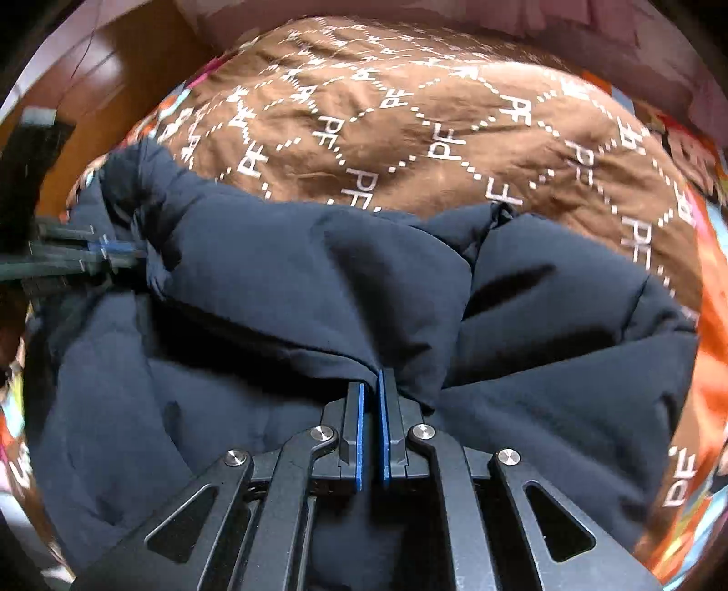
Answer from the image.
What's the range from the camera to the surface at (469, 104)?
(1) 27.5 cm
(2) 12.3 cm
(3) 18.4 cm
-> 3
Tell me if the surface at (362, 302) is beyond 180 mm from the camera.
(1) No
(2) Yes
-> 1
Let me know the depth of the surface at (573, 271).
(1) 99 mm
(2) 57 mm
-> 1
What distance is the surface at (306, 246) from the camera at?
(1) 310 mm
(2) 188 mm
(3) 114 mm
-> 3
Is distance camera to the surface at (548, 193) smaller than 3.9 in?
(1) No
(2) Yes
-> 1
